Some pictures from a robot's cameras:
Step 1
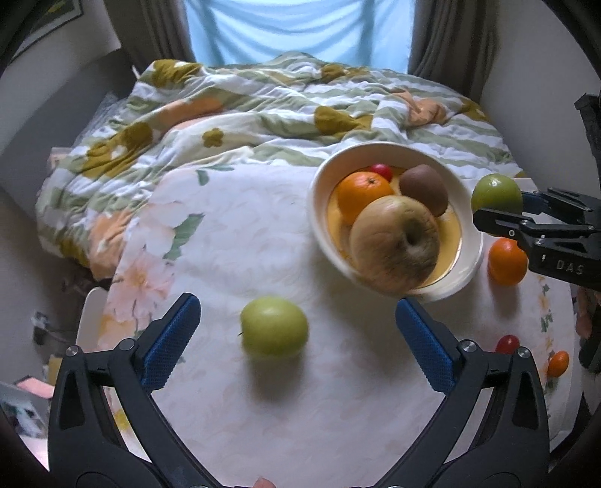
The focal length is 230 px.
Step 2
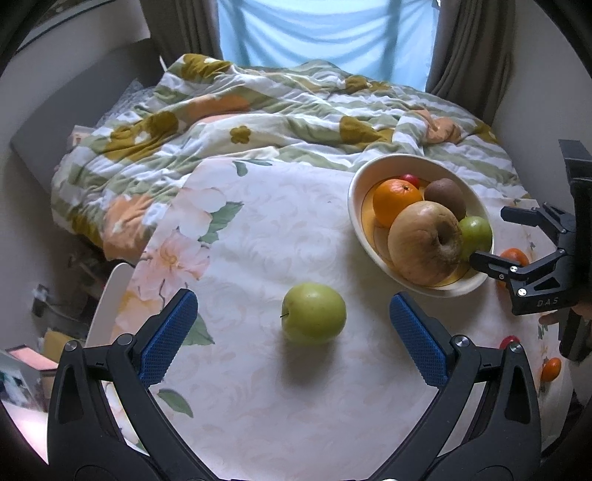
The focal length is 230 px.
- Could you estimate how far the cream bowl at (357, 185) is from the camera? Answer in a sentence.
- The distance between the lens and the cream bowl at (357, 185) is 0.250 m.
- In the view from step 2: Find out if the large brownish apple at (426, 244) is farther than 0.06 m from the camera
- yes
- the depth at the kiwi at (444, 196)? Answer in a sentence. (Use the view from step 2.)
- By my estimate, the kiwi at (444, 196) is 0.227 m from the camera.
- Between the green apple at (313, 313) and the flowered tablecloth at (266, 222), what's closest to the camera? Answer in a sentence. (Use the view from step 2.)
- For the green apple at (313, 313) versus the flowered tablecloth at (266, 222), closer to the camera is the green apple.
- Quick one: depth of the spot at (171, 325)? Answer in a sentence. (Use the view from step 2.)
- The estimated depth of the spot at (171, 325) from the camera is 0.079 m.
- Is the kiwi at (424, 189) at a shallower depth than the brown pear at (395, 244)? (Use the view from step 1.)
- no
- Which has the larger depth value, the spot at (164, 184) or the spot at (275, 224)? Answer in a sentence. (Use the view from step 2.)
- Seen from the camera, of the spot at (164, 184) and the spot at (275, 224) the further one is the spot at (164, 184).
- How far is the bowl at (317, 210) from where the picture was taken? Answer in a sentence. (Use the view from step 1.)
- The photo places the bowl at (317, 210) at a depth of 0.224 m.
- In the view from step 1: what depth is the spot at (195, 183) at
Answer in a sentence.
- The estimated depth of the spot at (195, 183) from the camera is 0.295 m.
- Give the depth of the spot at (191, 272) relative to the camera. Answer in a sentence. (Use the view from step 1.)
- The photo places the spot at (191, 272) at a depth of 0.225 m.
